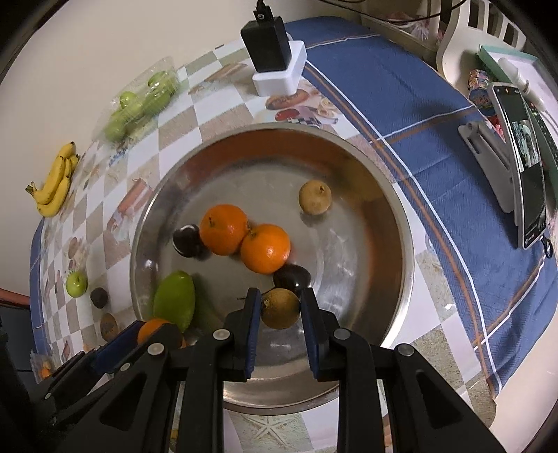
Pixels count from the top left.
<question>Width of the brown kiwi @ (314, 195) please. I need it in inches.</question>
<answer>Around 1.0 inches, I'd say.</answer>
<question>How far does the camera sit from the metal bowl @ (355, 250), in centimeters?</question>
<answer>Roughly 15.3 centimeters.</answer>
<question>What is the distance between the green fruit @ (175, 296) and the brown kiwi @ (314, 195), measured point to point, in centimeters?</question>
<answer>Roughly 13.3 centimeters.</answer>
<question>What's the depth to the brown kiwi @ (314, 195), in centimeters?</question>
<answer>Approximately 15.0 centimeters.</answer>
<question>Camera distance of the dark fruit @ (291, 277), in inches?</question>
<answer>Depth: 5.6 inches.</answer>
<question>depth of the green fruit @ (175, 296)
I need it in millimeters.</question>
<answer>153 millimeters from the camera.</answer>
